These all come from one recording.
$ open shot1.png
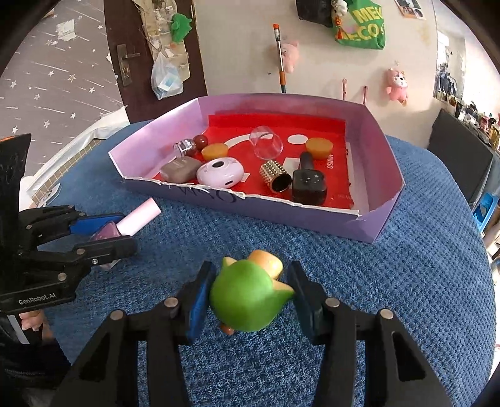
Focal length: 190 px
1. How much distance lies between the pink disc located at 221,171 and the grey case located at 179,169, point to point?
5.8 centimetres
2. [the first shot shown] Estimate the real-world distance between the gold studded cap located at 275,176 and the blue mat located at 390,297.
roughly 15.4 centimetres
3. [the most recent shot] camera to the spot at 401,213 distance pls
Around 16.5 centimetres.
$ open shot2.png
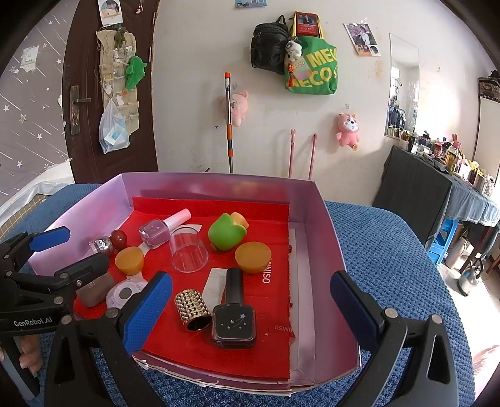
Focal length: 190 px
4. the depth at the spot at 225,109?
I'd say 113.8 centimetres.
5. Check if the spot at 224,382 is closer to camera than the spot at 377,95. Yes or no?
Yes.
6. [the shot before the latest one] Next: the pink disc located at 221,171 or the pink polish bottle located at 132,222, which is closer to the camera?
The pink polish bottle is in front.
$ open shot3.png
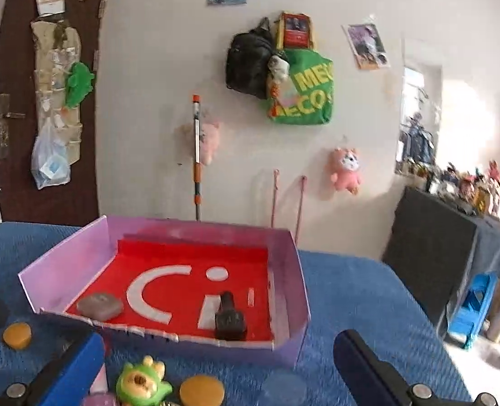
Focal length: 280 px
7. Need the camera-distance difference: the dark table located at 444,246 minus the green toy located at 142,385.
I'd say 86.3 centimetres.
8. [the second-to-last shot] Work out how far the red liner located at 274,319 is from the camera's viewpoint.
Around 15.2 centimetres.
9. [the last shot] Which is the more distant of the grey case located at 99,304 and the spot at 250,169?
That's the spot at 250,169.
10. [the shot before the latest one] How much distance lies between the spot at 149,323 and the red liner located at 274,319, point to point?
Looks like 11.3 centimetres.
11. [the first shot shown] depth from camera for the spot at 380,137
Close to 15.7 centimetres.
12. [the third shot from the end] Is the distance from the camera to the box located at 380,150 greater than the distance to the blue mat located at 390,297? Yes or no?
Yes.
